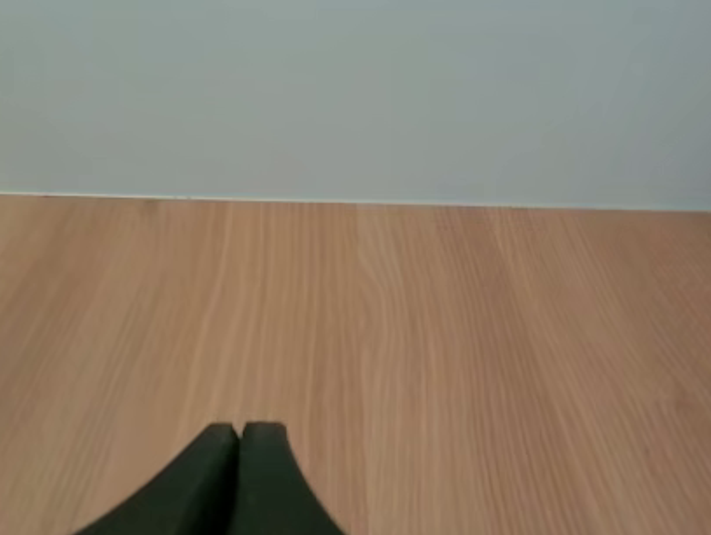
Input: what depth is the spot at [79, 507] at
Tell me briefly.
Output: About 245 millimeters.
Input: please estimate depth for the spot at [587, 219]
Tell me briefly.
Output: Looks like 428 millimeters.
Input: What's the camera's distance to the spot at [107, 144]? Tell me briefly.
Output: The spot at [107, 144] sits about 407 millimeters away.
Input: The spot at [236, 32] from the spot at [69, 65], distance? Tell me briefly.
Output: Around 99 millimeters, point to point.
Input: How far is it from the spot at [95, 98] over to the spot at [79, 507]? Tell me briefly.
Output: roughly 242 millimeters
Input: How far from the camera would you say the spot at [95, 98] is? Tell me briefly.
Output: Roughly 389 millimeters.
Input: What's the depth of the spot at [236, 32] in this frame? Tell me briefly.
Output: Depth: 367 millimeters.
